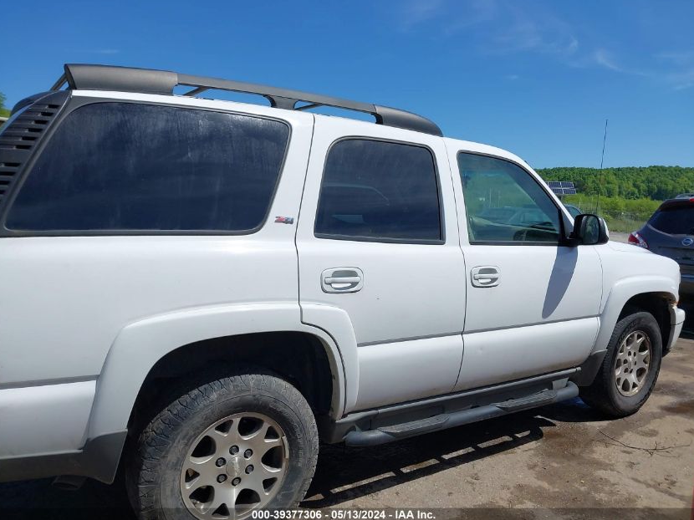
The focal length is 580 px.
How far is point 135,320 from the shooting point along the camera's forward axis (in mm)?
2224

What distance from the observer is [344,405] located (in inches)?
111

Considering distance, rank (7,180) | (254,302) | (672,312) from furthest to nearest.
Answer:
(672,312) > (254,302) > (7,180)

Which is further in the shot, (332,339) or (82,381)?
(332,339)

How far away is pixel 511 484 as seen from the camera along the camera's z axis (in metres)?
3.37

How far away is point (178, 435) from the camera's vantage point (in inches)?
93.0

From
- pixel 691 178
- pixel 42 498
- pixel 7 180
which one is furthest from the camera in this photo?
pixel 691 178

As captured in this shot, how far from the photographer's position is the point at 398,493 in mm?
3211

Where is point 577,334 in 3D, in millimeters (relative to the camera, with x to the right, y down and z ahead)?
(1511, 491, 3831)

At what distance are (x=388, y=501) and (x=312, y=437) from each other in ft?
2.38

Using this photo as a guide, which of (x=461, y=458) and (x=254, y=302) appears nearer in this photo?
(x=254, y=302)

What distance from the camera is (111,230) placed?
2.25 metres

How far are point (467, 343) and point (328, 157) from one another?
1.28 meters

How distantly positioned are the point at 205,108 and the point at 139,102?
0.92 feet

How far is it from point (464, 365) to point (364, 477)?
899 millimetres

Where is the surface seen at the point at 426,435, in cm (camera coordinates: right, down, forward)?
(56, 122, 408)

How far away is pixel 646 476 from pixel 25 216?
360cm

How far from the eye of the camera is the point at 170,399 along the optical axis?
240 centimetres

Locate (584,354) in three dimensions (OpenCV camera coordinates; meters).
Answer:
(1.62, 0.64, 3.97)

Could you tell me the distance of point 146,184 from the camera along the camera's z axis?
93.3 inches

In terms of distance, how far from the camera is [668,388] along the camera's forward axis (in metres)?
5.30

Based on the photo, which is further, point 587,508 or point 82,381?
point 587,508

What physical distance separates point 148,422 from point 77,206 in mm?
909
